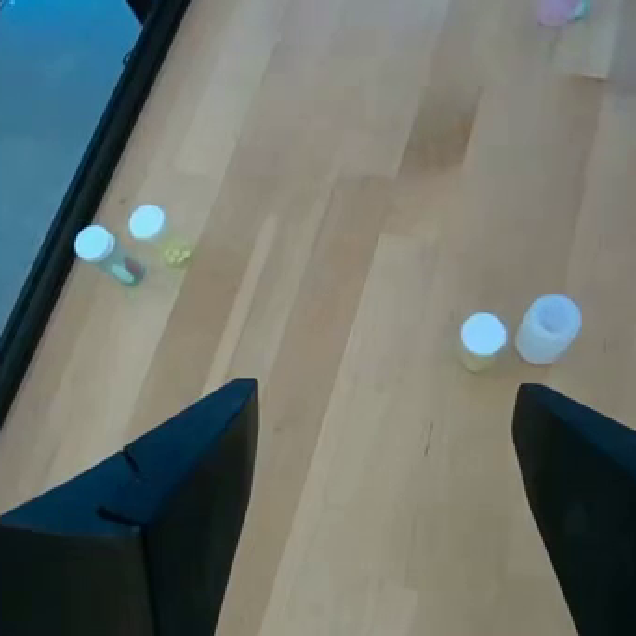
Operator check: the small pale bottle near [95, 244] left or right of TCP? -> Easy: left.
